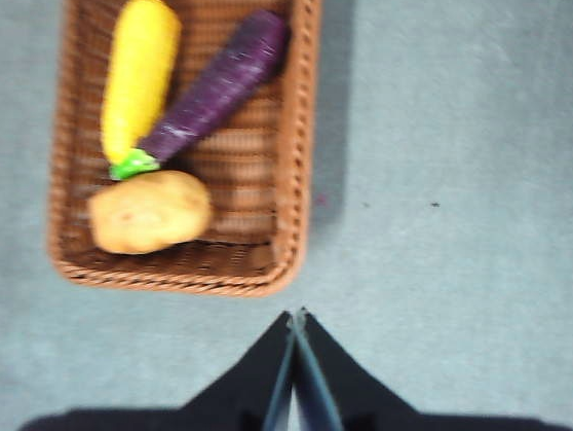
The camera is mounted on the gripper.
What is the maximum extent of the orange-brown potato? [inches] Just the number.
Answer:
3.6
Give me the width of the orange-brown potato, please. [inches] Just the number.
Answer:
2.2
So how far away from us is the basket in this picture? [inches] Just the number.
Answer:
12.7
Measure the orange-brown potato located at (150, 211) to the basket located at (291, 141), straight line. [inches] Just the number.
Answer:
4.3
